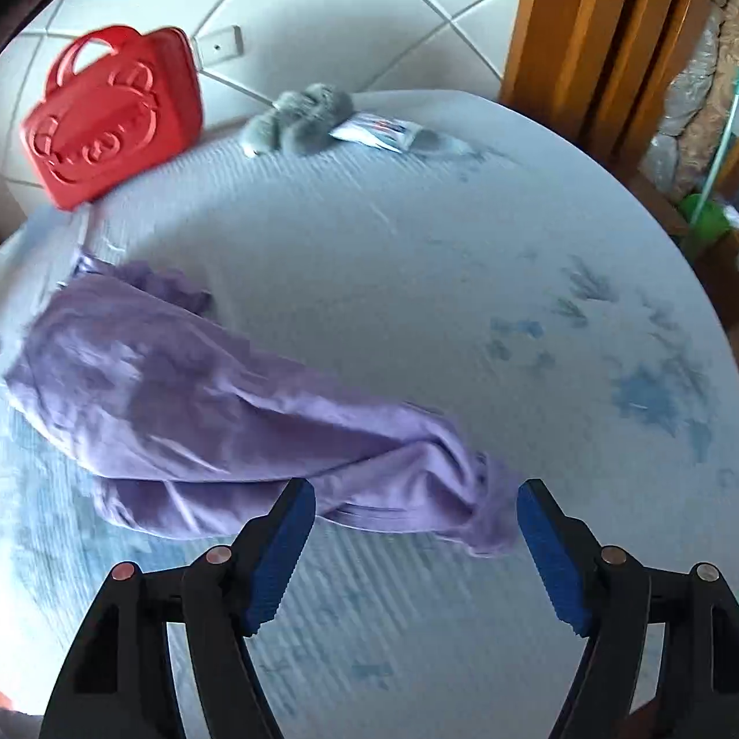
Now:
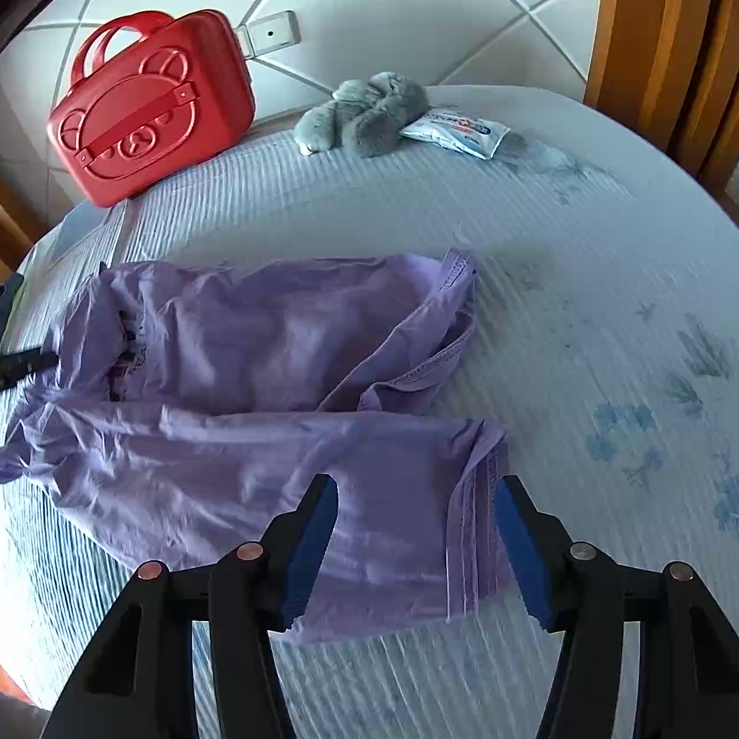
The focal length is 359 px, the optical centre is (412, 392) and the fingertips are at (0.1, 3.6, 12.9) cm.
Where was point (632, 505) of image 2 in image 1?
[531, 394]
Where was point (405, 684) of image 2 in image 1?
[363, 560]
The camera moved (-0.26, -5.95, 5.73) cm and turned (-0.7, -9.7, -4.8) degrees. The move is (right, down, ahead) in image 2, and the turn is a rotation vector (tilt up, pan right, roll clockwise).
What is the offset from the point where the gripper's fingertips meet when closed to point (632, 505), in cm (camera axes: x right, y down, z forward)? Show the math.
Match in image 1: (531, 394)
Lens distortion: too large to triangulate
Depth ≈ 17.5 cm
Right of the camera ≈ 13.0 cm
Down from the camera ≈ 6.6 cm
Offset = (right, down, depth) − fingertips = (13.0, 6.6, 17.5) − (0.1, 3.6, 12.9) = (12.9, 3.0, 4.6) cm
Would closing now pinch that exact spot? no
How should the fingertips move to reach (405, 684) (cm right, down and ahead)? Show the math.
Match in image 1: (363, 560)
Lens distortion: too large to triangulate
Depth ≈ 14.8 cm
Right of the camera ≈ -0.4 cm
Down from the camera ≈ 16.0 cm
Offset = (right, down, depth) − fingertips = (-0.4, 16.0, 14.8) − (0.1, 3.6, 12.9) = (-0.5, 12.4, 1.9) cm
Would closing now pinch that exact spot? no
